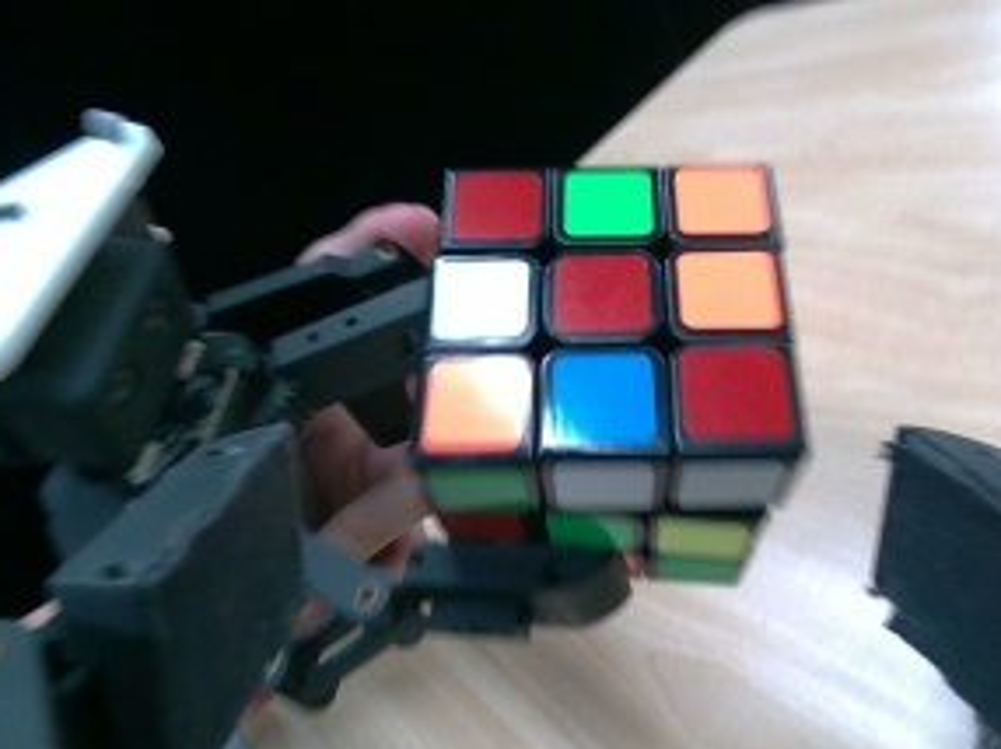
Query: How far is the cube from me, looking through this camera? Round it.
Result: 11 centimetres
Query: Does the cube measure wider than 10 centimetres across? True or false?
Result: false
